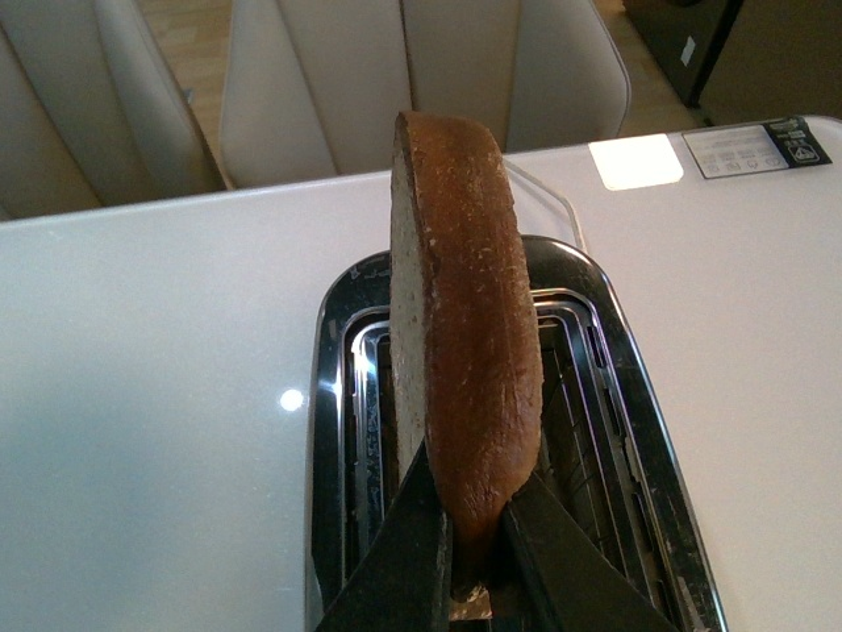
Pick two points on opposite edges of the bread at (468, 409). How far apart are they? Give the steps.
True size ≈ 8.8 cm
Endpoints: (452, 118), (480, 600)
Apparent size = √((480 - 452)² + (600 - 118)²) = 483 px
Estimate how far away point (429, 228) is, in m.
0.087
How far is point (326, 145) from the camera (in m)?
0.673
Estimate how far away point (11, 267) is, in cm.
54.1
